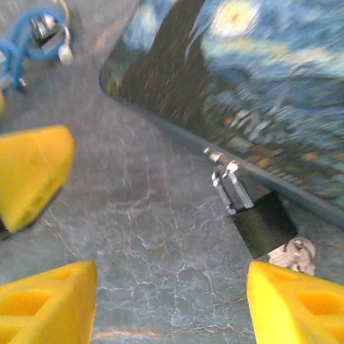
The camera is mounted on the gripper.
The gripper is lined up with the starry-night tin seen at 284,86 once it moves 46 millimetres to the right and 53 millimetres up.
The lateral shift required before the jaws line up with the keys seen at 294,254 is 72 millimetres to the right.
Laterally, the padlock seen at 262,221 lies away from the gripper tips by 51 millimetres to the right.
